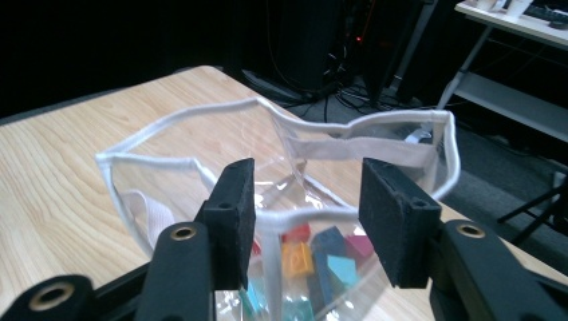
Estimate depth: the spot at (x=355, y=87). approximately 207.9 centimeters
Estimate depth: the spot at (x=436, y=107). approximately 177.4 centimeters
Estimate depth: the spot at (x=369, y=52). approximately 194.6 centimeters
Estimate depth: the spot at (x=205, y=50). approximately 160.7 centimeters
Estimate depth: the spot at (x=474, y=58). approximately 163.0 centimeters
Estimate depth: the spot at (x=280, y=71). approximately 172.9 centimeters
